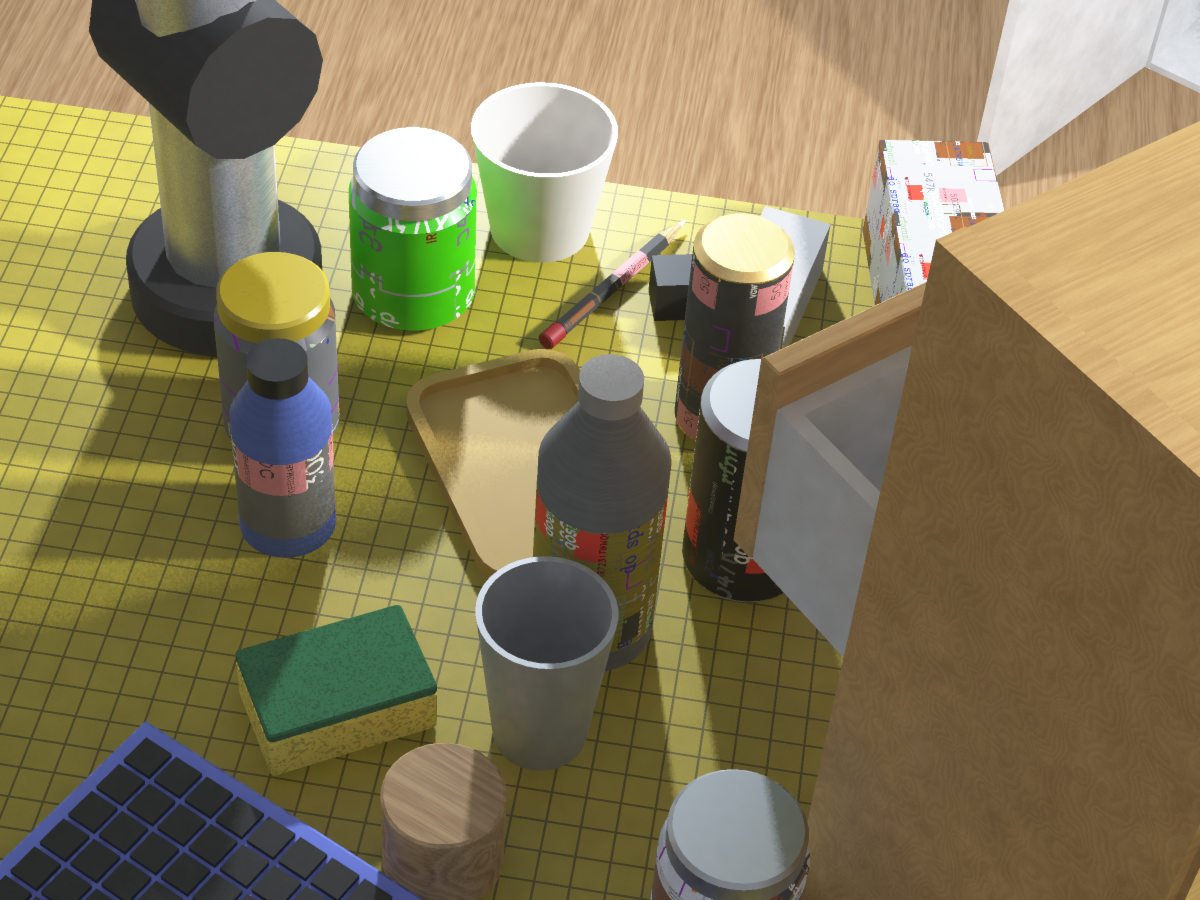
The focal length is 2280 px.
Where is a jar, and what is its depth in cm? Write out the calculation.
Location: (412, 229)
Edges: (412, 128), (412, 329)
Size in the image = 329 - 128 = 201 px
Real size ≈ 11.4 cm
Depth = focal length * real size / size in the image = 2280 * 11.4 / 201 = 129.3 cm
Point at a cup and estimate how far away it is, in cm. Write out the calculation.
Location: (547, 631)
Edges: (484, 671), (608, 653)
Size in the image = sqrt((608 - 484)^2 + (671 - 653)^2) = 125 px
Real size ≈ 5.9 cm
Depth = focal length * real size / size in the image = 2280 * 5.9 / 125 = 107.6 cm
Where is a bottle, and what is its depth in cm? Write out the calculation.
Location: (283, 453)
Edges: (233, 450), (332, 445)
Size in the image = sqrt((332 - 233)^2 + (450 - 445)^2) = 99 px
Real size ≈ 5.0 cm
Depth = focal length * real size / size in the image = 2280 * 5.0 / 99 = 115.2 cm
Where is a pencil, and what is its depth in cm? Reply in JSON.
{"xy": [607, 288], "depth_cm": 133.8}
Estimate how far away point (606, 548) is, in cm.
108.8
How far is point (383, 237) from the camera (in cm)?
126.2
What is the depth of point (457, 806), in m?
1.036
